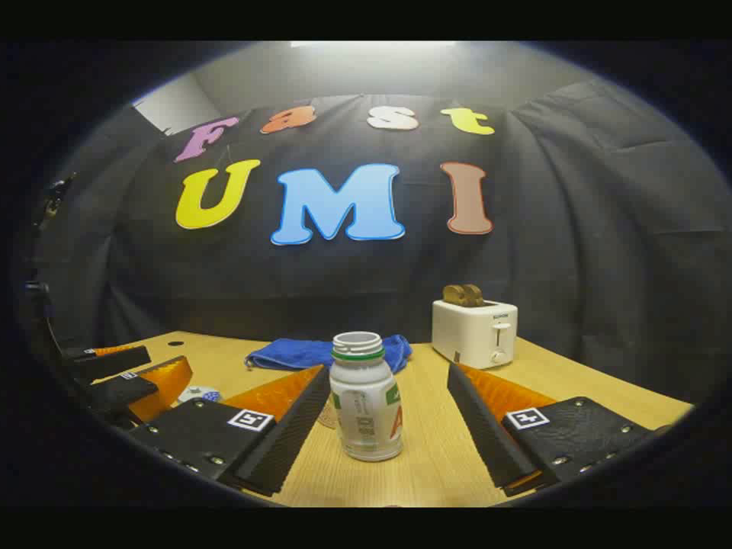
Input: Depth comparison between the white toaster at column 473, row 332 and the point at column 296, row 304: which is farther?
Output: The point at column 296, row 304
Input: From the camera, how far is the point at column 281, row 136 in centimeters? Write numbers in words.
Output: Sixty-five centimetres
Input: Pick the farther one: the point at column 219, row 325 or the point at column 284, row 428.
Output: The point at column 219, row 325
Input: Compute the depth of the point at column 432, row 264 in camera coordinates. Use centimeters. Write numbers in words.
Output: Sixty centimetres
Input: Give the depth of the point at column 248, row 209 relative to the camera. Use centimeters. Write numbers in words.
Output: Sixty-five centimetres
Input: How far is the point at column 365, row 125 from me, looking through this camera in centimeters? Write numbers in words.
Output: Sixty-two centimetres
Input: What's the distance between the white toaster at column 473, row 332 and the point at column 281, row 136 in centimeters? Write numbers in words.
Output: Ninety-two centimetres
